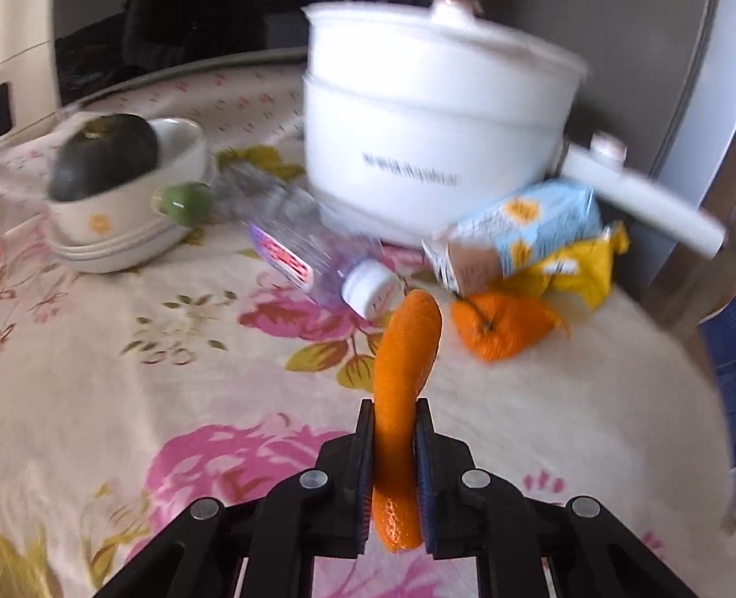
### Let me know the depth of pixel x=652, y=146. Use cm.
28.5

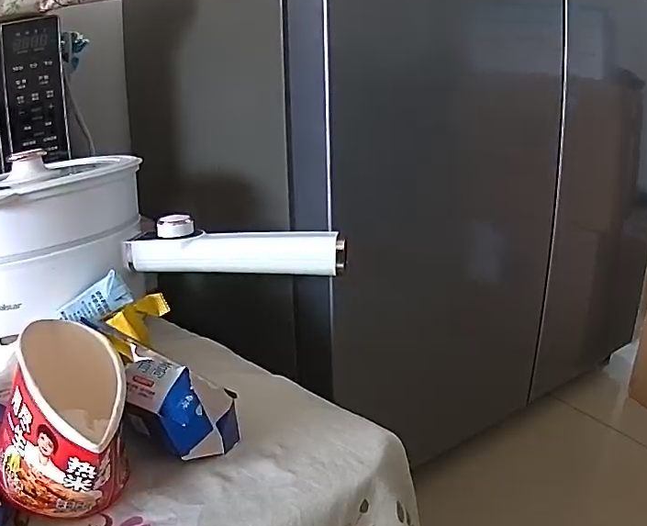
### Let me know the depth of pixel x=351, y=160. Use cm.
55.0

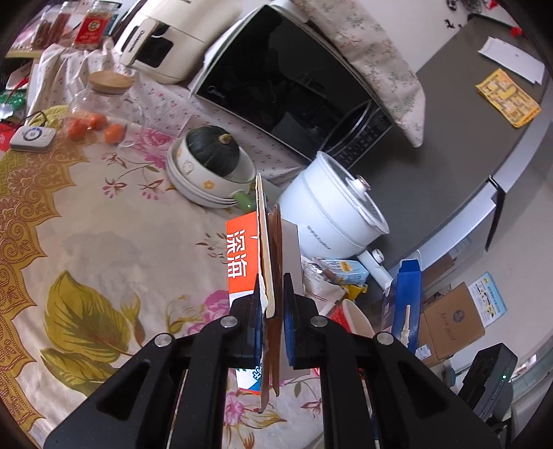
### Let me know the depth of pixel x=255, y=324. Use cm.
8.0

